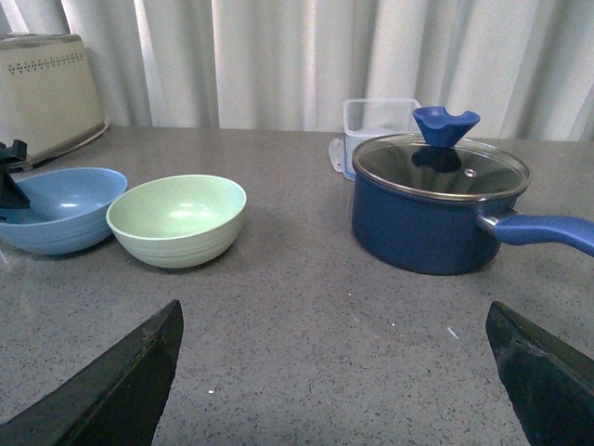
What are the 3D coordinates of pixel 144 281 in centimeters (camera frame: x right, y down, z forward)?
(-14.8, 5.2, 35.6)

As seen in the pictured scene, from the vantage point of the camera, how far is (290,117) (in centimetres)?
78.5

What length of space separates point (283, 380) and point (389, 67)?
0.612 metres

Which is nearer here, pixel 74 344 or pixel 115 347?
pixel 115 347

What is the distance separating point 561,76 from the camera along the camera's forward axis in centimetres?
69.2

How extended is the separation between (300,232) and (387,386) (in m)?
0.214

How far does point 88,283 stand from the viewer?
353 millimetres

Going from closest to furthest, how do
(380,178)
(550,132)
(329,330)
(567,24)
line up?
(329,330), (380,178), (567,24), (550,132)

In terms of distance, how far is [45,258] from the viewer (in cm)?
38.9

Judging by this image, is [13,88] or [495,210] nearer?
[495,210]

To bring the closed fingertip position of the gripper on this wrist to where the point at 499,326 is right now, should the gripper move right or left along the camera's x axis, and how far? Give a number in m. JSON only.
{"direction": "right", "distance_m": 0.044}

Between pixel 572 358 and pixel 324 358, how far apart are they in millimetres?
217

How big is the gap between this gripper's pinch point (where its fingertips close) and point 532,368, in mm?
49

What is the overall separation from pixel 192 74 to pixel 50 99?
0.866ft

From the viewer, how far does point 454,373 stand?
26.6cm

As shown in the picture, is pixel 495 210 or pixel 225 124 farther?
pixel 225 124

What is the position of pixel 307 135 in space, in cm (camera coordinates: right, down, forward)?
(2.1, -19.0, 76.2)

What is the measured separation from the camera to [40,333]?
0.300 metres

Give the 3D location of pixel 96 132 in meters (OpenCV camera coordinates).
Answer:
(-0.413, -0.195, 0.751)

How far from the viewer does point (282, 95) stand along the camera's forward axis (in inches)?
30.08

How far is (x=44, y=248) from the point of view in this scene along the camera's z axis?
1.186 ft

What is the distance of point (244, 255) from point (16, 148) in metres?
0.262

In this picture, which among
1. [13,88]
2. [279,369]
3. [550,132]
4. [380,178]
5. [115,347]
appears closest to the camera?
[115,347]

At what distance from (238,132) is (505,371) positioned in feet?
2.443

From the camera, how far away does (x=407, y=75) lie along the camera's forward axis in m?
0.688

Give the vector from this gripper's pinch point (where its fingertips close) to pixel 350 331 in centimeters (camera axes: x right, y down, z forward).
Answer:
(3.5, 6.2, 20.1)

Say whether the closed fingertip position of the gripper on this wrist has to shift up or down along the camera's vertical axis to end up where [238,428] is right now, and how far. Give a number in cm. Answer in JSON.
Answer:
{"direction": "down", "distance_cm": 10.4}
